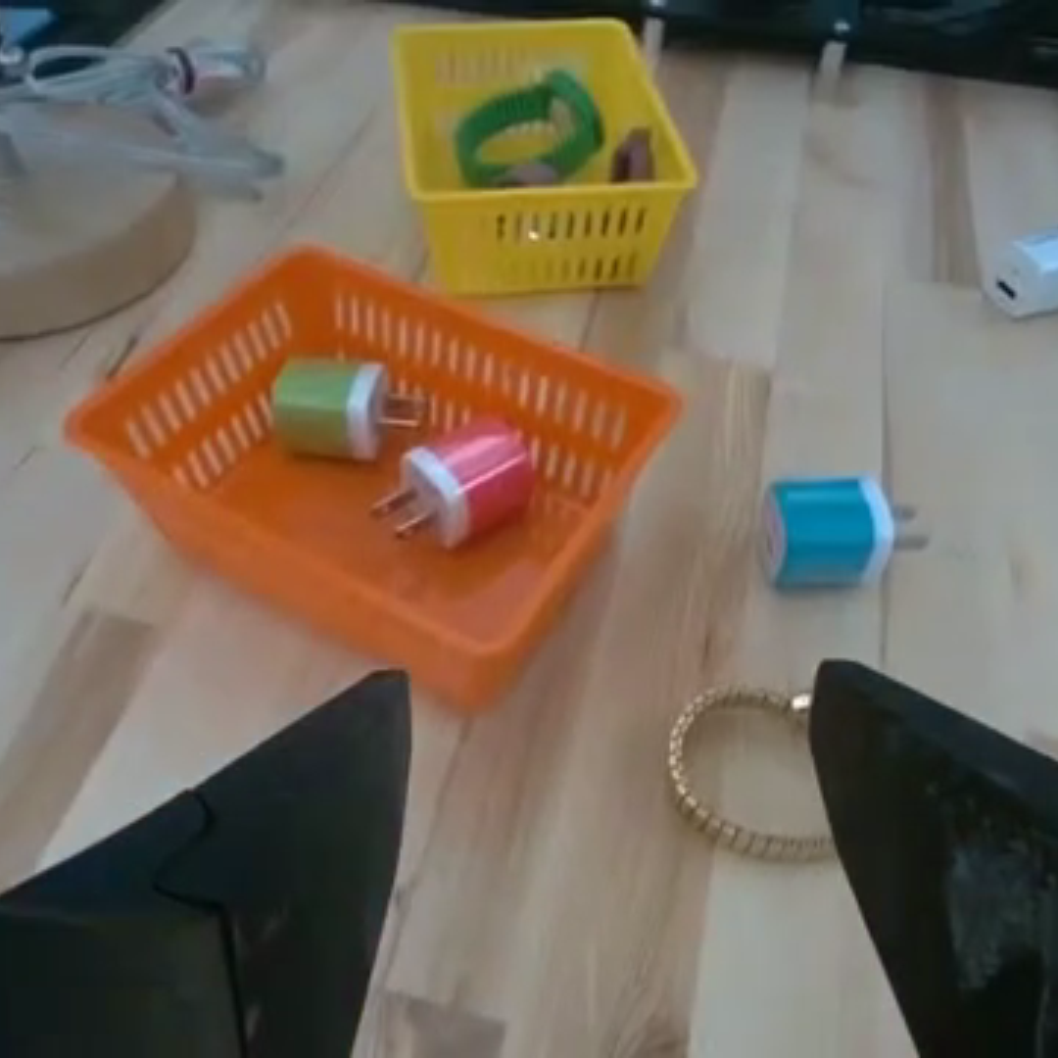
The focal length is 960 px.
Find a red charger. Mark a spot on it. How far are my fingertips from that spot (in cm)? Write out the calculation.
Where the fingertips would meet: pixel (623, 704), depth ≈ 11.0 cm
Red charger: pixel (465, 474), depth ≈ 30.4 cm
Forward = object depth - fingertip depth = 30.4 - 11.0 = 19.4 cm
Right of the fingertips ≈ -3.2 cm
Down from the fingertips ≈ -3.9 cm
Distance = sqrt(forward^2 + right^2 + down^2) = sqrt(19.4^2 + (-3.2)^2 + (-3.9)^2) = 20.0 cm
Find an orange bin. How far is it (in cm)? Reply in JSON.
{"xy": [362, 318], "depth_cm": 33.7}
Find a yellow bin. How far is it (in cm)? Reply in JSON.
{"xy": [571, 236], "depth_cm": 38.9}
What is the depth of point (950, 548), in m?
0.330
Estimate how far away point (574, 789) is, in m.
0.270
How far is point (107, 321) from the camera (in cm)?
39.6
